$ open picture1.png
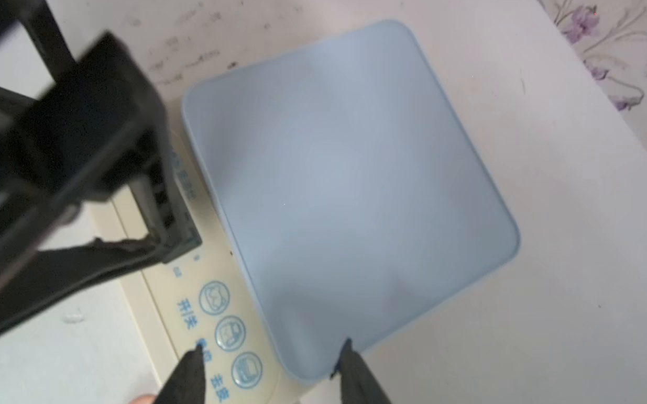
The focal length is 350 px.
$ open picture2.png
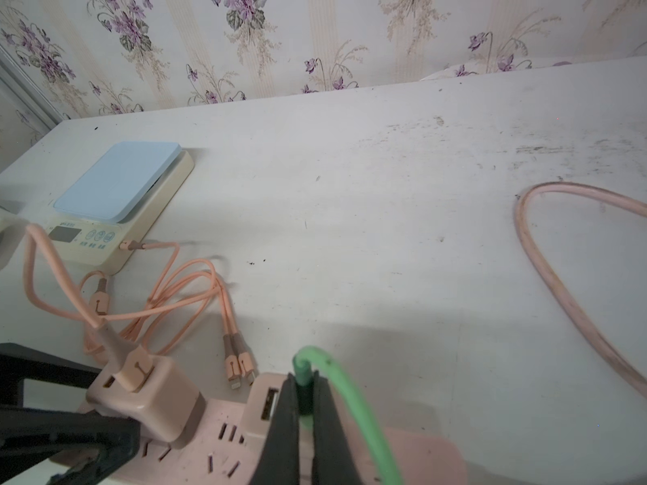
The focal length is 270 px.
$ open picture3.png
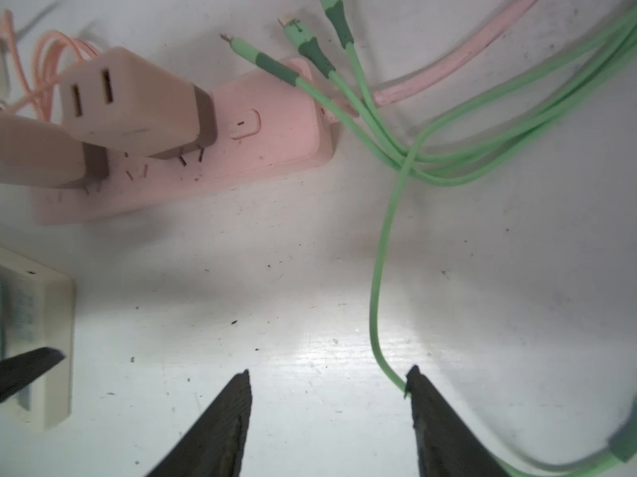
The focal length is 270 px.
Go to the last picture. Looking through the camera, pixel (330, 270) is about 6.1 in away.
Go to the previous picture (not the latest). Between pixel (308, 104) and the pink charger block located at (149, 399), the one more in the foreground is the pink charger block located at (149, 399).
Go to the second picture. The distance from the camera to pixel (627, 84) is 12.3 in.
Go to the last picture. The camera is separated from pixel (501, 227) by 4.9 in.
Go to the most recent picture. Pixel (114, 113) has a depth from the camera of 4.1 in.
